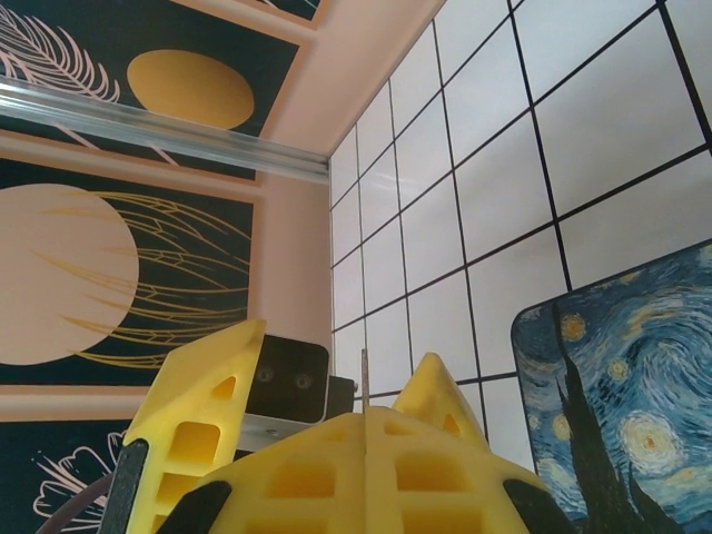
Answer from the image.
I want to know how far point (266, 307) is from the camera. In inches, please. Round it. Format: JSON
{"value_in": 28}
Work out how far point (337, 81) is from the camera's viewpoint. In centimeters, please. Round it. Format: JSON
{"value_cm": 64}
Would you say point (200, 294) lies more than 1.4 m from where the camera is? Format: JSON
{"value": false}
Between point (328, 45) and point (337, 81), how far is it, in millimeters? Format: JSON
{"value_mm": 66}
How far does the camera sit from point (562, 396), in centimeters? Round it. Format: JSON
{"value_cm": 21}
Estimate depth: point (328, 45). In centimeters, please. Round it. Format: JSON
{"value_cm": 58}
